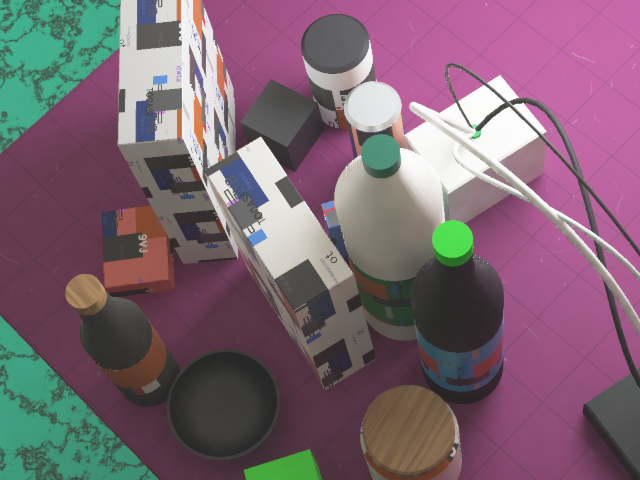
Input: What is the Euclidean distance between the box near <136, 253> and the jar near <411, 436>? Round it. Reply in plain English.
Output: Just about 1 ft.
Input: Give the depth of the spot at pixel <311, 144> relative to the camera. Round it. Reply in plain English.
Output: Its depth is about 5 ft.
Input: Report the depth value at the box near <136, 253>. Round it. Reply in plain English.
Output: About 4 ft from the camera.
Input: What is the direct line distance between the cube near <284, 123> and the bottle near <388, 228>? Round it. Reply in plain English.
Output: About 1 ft apart.
